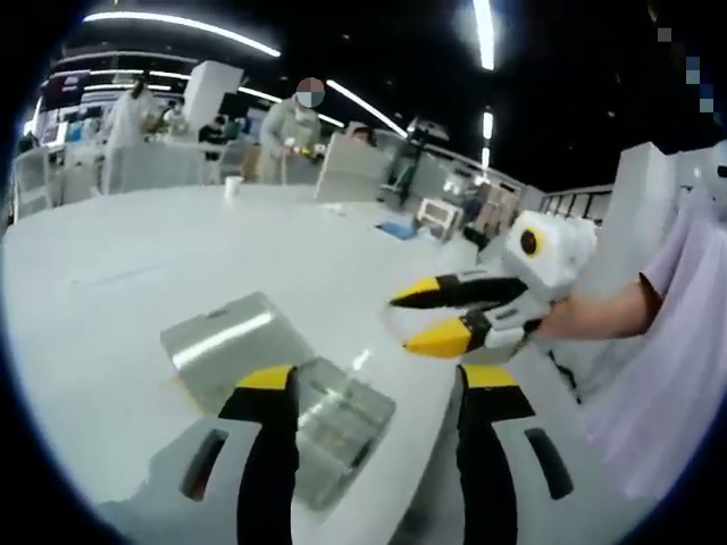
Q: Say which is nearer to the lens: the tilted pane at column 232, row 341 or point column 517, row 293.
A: point column 517, row 293
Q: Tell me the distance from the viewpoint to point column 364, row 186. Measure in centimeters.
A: 153.6 cm
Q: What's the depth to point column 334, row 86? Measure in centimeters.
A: 411.2 cm
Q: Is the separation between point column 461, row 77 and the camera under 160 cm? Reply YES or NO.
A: NO
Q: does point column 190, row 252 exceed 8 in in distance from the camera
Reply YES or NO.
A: YES
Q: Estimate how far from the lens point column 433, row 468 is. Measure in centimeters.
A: 22.1 cm
